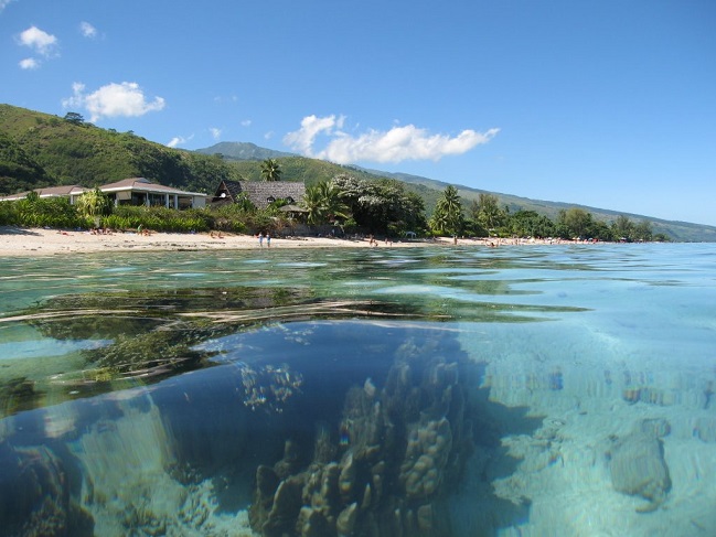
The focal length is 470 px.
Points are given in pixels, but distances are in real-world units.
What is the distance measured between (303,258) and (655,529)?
20176mm

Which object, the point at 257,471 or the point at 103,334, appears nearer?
the point at 257,471

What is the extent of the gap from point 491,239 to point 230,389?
69608 mm

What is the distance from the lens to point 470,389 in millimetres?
3606

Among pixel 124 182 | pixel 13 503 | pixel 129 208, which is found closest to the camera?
pixel 13 503

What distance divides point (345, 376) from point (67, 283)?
880 cm

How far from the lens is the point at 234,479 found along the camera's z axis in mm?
2612

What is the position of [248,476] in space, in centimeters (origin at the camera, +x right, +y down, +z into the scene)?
(-61, 117, 262)

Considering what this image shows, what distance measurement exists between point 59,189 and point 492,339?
57677 mm

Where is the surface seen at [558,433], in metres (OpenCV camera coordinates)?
(1.32, 1.09, 3.09)

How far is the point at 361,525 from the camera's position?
91.6 inches

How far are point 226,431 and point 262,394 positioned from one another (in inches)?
19.6

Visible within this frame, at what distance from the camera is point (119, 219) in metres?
34.8

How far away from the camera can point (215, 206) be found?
180 ft

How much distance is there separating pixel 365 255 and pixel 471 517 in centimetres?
2335

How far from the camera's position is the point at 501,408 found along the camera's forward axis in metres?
3.38

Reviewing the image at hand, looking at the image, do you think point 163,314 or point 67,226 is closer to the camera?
point 163,314

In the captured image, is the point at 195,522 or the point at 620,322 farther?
the point at 620,322

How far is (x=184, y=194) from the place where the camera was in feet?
162

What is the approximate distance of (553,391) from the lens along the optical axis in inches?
143

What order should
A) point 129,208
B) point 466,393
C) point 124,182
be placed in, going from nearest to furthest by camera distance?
1. point 466,393
2. point 129,208
3. point 124,182

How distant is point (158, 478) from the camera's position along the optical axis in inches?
103

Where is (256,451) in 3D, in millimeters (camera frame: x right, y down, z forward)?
(-598, 1079, 2762)
